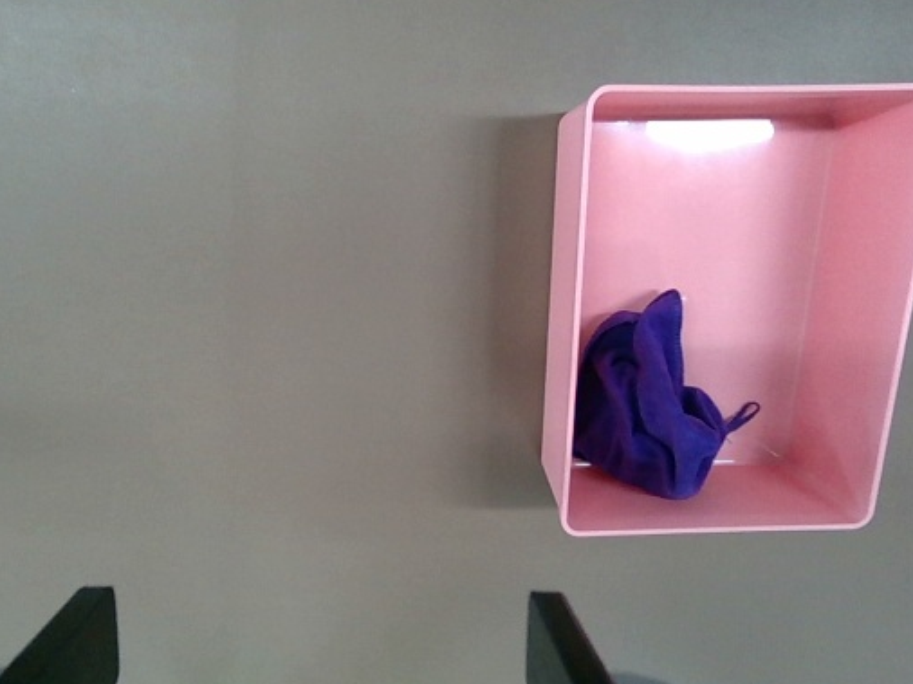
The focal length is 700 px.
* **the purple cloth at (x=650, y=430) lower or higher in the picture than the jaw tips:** higher
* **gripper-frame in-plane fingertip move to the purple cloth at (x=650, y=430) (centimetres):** 22.3 to the right, 4.1 down
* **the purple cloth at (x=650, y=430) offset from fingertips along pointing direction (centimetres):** 36.1
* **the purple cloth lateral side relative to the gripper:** right
